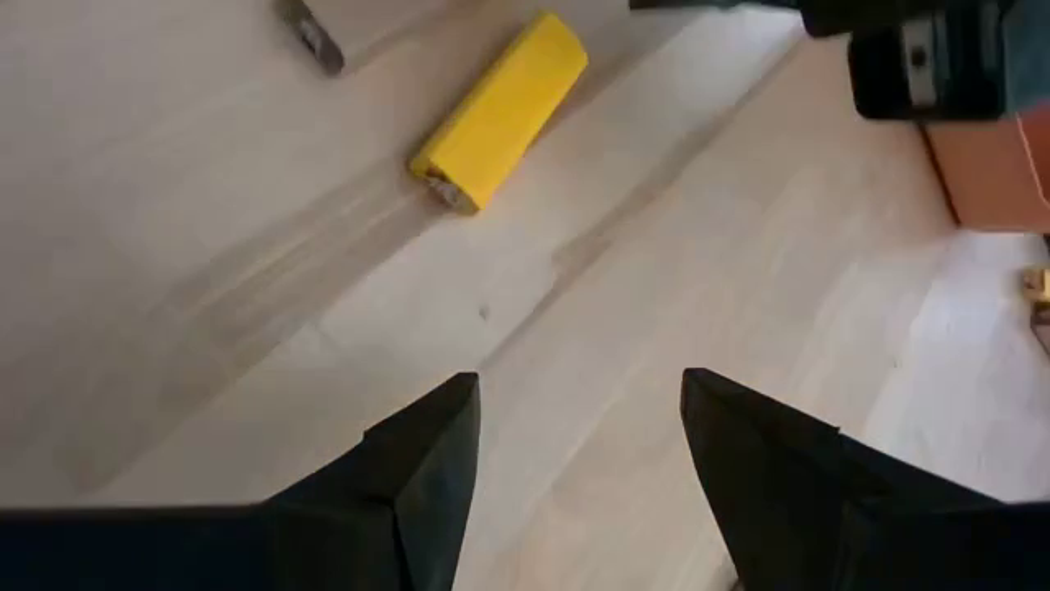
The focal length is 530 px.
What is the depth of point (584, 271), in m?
0.197
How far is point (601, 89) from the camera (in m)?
0.207
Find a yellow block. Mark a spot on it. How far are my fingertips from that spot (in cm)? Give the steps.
Where the fingertips would meet: pixel (579, 390), depth ~ 10.9 cm
Yellow block: pixel (471, 153), depth ~ 15.9 cm
Ahead = object depth - fingertip depth = 15.9 - 10.9 = 5.0 cm
Right of the fingertips ~ -2.7 cm
Down from the fingertips ~ -6.2 cm
Distance = sqrt(ahead**2 + right**2 + down**2) = sqrt(5.0**2 + (-2.7)**2 + (-6.2)**2) = 8.4 cm
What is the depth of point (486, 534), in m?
0.168
